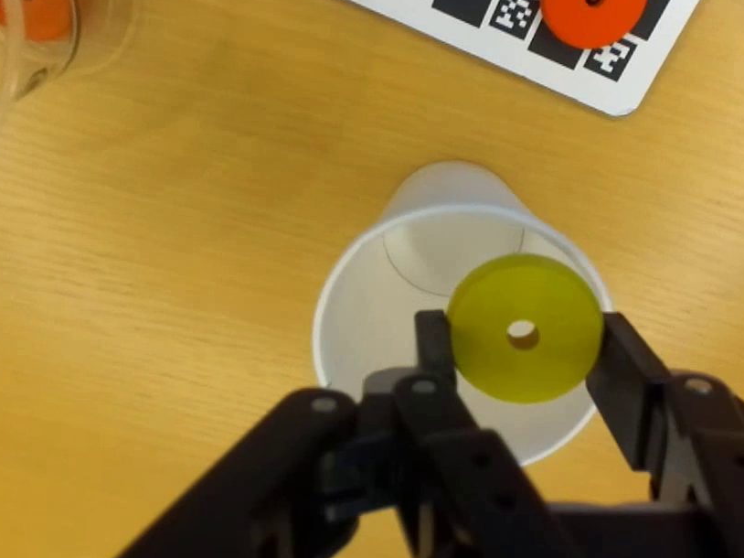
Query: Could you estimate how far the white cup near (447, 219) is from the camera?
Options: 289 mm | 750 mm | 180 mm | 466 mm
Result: 289 mm
